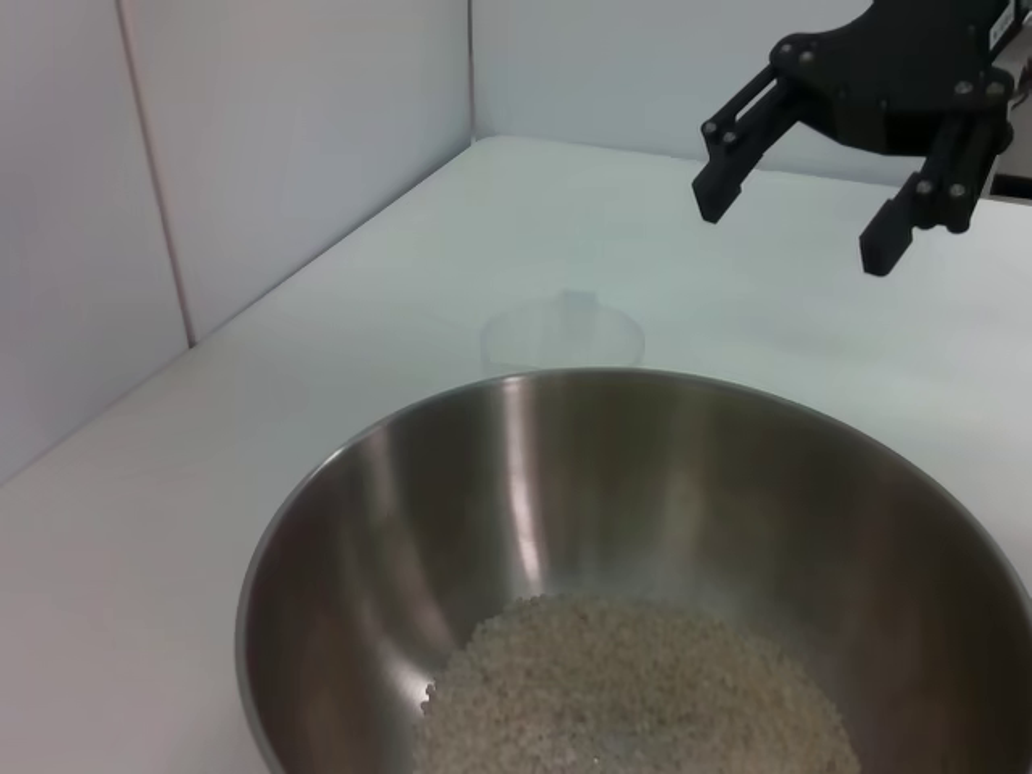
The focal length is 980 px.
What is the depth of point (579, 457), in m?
0.380
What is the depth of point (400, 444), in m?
0.339
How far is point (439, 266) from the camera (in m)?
0.645
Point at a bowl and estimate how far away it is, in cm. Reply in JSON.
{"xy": [532, 486], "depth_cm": 37.8}
